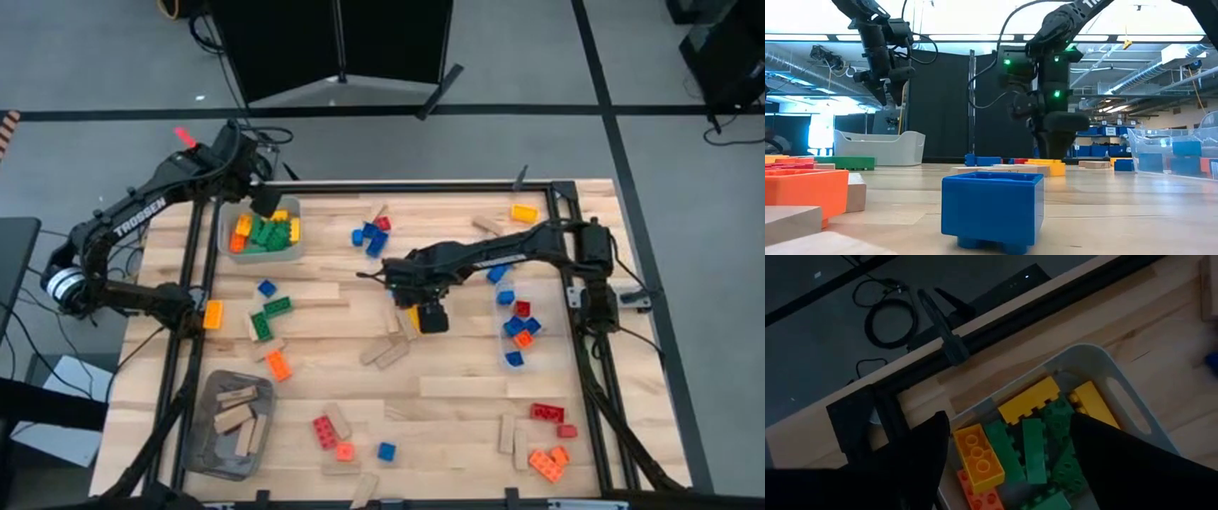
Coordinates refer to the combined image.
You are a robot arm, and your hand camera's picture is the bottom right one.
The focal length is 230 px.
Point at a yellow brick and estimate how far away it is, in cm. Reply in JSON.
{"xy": [1028, 398], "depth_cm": 23.3}
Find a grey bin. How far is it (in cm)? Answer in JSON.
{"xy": [1133, 400], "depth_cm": 18.5}
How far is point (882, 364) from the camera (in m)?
1.215
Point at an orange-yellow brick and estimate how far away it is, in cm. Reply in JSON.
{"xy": [977, 457], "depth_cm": 22.2}
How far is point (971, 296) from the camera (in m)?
1.218
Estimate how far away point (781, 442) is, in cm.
29.7
